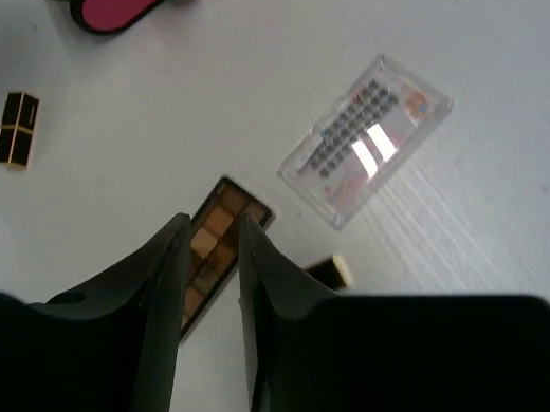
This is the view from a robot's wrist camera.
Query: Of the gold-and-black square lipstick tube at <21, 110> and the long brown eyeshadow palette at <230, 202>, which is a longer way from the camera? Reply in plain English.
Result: The gold-and-black square lipstick tube is further.
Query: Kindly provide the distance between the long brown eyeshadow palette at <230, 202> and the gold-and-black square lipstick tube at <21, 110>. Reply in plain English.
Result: It comes to 23.8 centimeters.
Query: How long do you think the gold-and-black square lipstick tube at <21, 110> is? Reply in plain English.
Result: Looks like 7.4 centimeters.
